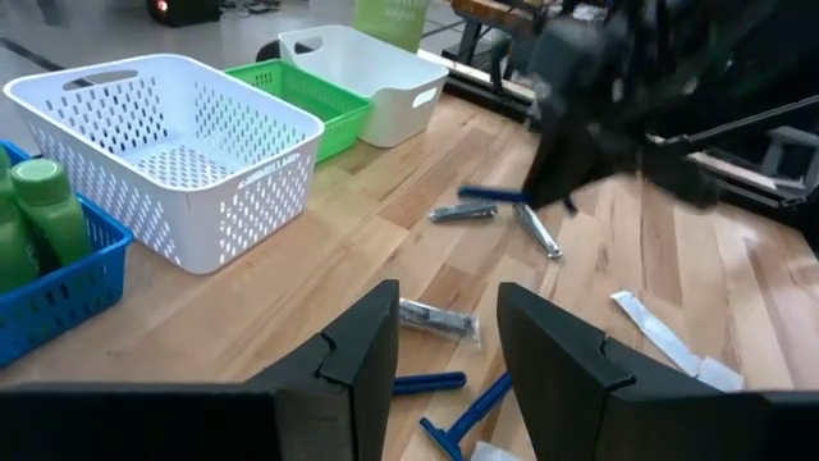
How long is the small green bottle at (49, 205) in mm?

57

